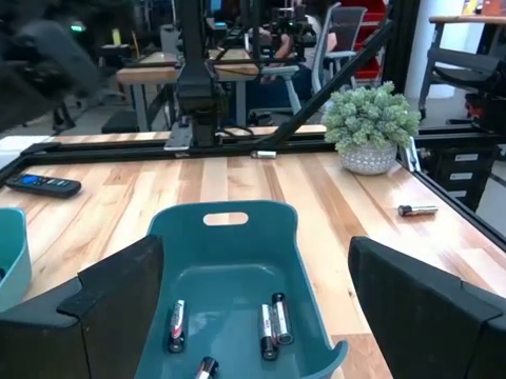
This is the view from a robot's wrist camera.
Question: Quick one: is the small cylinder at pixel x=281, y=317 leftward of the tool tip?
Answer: No.

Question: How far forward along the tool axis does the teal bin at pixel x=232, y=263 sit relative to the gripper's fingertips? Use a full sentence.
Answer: Along where the gripper points, the separation between its tips and the teal bin at pixel x=232, y=263 is 9.3 inches.

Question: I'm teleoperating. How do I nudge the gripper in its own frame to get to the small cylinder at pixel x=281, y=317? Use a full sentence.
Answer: The gripper should go 1.5 inches to the right, 6.1 inches down and 6.0 inches forward.

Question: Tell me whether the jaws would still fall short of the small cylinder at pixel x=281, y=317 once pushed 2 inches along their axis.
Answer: Yes.

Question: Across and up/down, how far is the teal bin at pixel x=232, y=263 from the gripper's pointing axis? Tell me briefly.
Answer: Move 0.2 inches to the left and 5.9 inches down.

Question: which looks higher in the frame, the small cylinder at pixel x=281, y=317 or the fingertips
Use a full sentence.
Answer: In the frame, the fingertips appear higher than the small cylinder at pixel x=281, y=317.

